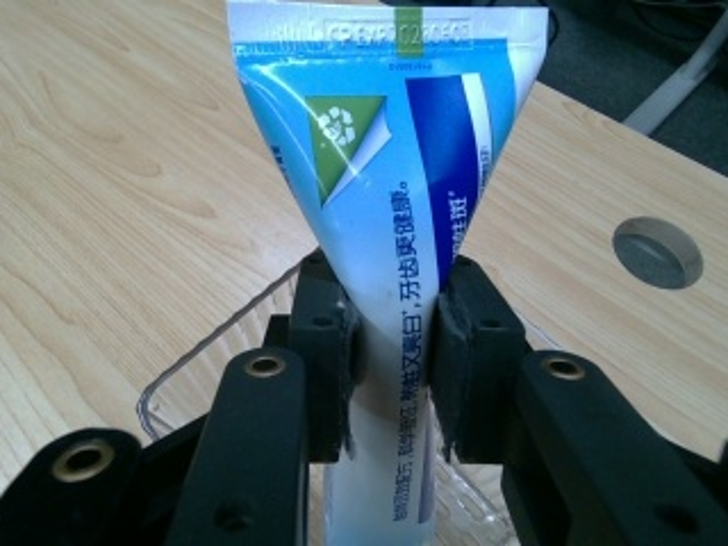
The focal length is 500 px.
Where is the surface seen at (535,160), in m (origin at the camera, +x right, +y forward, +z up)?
(0.109, 0.319, 0.072)

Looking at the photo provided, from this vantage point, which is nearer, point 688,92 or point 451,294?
point 451,294

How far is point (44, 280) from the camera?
257mm

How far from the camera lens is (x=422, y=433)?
0.097 m

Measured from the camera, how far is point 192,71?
0.349 meters

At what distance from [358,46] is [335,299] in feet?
0.136

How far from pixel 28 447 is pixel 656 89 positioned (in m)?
1.541

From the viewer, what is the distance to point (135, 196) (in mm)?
289

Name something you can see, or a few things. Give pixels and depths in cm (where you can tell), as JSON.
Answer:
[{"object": "toothpaste tube", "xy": [392, 180], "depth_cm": 8.3}, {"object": "clear container", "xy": [205, 365]}]

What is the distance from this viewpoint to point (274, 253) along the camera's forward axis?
272 millimetres

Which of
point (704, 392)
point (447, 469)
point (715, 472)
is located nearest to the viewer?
point (715, 472)

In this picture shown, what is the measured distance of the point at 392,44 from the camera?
0.260 feet

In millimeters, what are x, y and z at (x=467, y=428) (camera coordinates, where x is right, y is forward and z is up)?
(17, 80, -25)

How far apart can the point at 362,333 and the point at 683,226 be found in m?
0.281

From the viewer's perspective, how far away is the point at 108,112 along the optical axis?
324 mm

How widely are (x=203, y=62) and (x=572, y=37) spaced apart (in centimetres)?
141.0

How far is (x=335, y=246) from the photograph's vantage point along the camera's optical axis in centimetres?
8.7

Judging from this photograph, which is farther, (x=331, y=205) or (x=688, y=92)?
(x=688, y=92)
